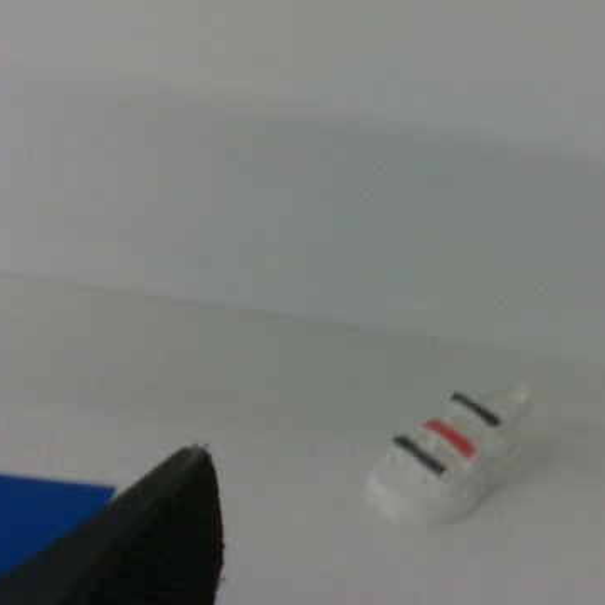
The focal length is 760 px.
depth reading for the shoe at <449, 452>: 43.6cm
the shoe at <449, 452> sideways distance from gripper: Right: 1.5cm
